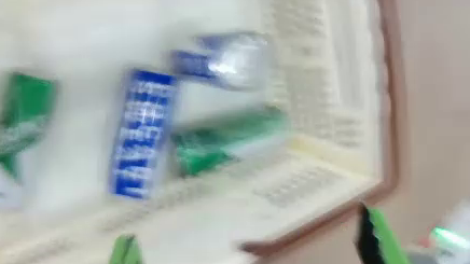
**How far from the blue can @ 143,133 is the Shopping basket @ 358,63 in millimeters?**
Around 216 millimeters.

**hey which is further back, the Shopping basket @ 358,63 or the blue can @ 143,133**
The blue can.

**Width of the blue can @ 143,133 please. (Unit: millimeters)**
Around 52 millimeters.

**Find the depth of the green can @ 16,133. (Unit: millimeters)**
Around 342 millimeters.

